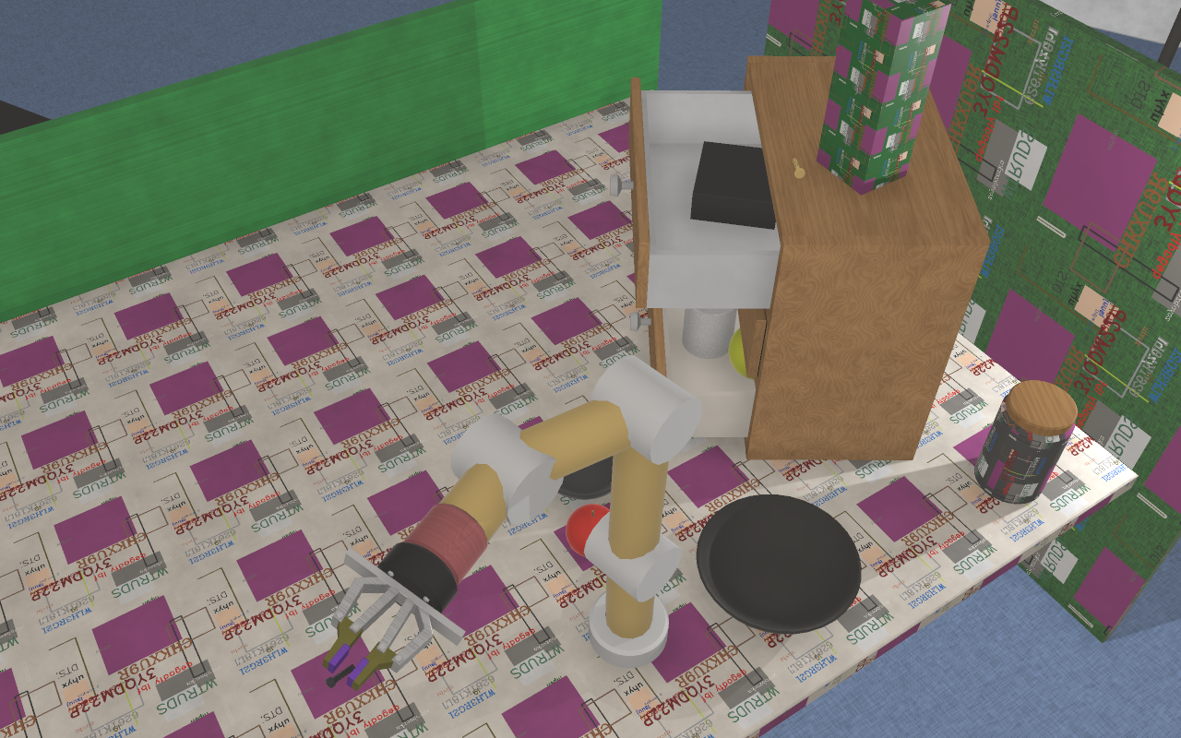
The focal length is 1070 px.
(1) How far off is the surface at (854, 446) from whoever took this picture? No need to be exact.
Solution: About 1.4 meters.
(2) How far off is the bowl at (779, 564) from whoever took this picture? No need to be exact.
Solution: About 1.3 meters.
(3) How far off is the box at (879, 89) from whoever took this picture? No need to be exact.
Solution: About 1.1 meters.
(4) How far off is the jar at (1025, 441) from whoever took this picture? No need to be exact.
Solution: About 1.2 meters.
